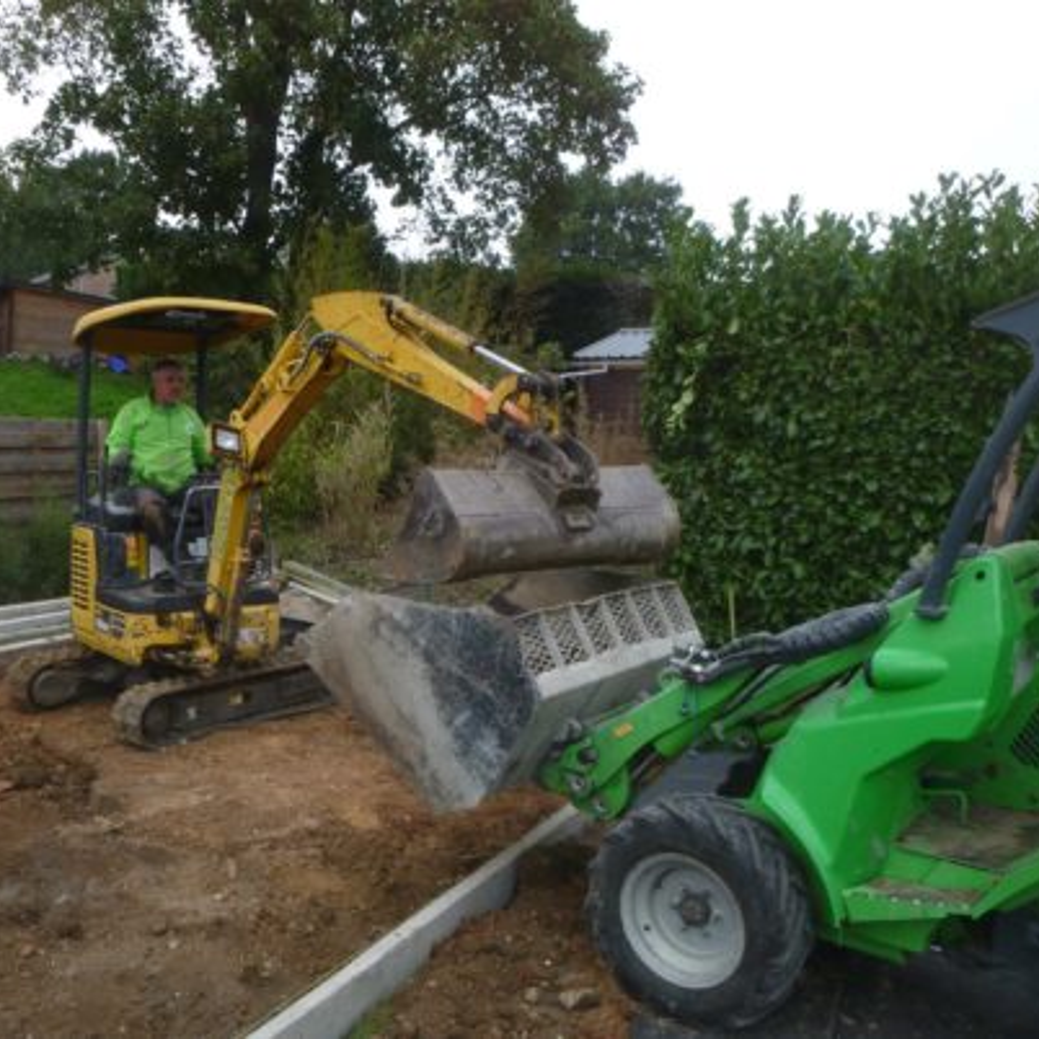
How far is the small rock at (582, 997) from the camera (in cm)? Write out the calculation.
Opposite edges: (558, 1000), (600, 996)
Real span ≈ 14.4 cm
Span in the image = √((600 − 558)² + (1000 − 996)²) = 42 px
Focal length ≈ 1160 px
Distance from the camera = focal length × real span / span in the image = 1160 × 14.4 / 42 = 397.7 cm
